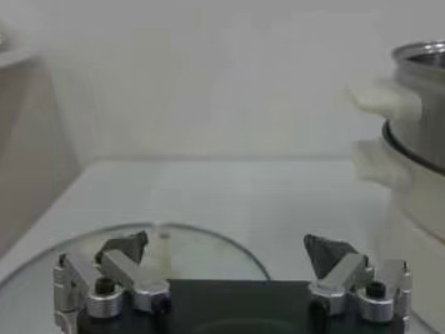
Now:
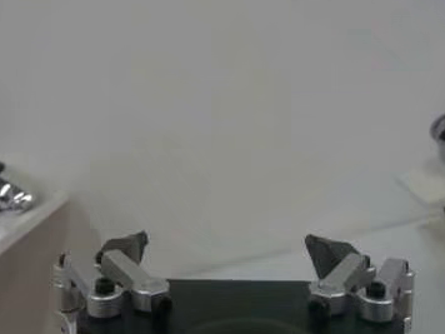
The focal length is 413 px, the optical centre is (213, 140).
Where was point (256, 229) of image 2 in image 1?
[213, 129]
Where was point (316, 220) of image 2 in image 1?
[271, 135]
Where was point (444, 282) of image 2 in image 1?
[367, 208]
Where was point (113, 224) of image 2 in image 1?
[71, 89]
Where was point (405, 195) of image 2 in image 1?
[360, 131]
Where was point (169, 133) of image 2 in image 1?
[149, 13]
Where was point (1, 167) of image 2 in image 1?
out of view
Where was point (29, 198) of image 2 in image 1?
out of view
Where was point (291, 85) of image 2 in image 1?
out of view
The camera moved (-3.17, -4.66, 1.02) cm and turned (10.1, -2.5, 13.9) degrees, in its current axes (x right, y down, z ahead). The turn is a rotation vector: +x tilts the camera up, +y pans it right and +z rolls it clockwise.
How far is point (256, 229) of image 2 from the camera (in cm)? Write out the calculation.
Match in image 1: (213, 129)
Lens distortion: small
Without the rotation = (213, 129) rotated by (-10.1, 2.5, -13.9) degrees = (237, 200)
Disparity in y = 200 − 229 = -29 px
Pixels from centre = 200 − 140 = 60 px
Depth = (focal length × move down − pixels from centre × move ahead) ÷ disparity = (413 × (-4.66) − 60 × 1.02) ÷ (-29) = (-1924.58 − 61.2) ÷ (-29) = -1985.78 ÷ (-29) = 68.5 cm
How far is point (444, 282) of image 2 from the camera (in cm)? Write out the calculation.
Match in image 1: (367, 208)
Lens distortion: small
Without the rotation = (367, 208) rotated by (-10.1, 2.5, -13.9) degrees = (416, 243)
Disparity in y = 243 − 282 = -39 px
Pixels from centre = 243 − 140 = 103 px
Depth = (focal length × move down − pixels from centre × move ahead) ÷ disparity = (413 × (-4.66) − 103 × 1.02) ÷ (-39) = (-1924.58 − 105.06) ÷ (-39) = -2029.64 ÷ (-39) = 52.0 cm
